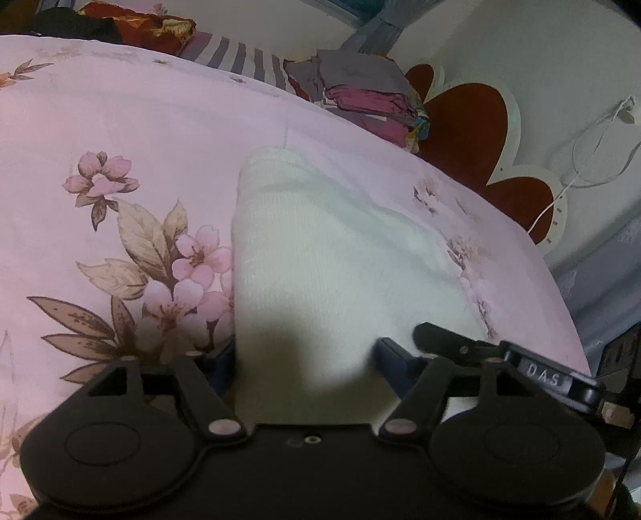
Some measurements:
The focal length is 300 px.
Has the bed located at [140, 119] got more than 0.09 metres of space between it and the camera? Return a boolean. True
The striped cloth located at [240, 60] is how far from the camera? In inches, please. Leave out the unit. 42.4
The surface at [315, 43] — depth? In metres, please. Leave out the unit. 1.358
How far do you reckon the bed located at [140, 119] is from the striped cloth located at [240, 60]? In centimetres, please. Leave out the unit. 123.7
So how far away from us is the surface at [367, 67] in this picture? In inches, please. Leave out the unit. 46.8
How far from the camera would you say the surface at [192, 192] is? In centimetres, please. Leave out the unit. 17.9
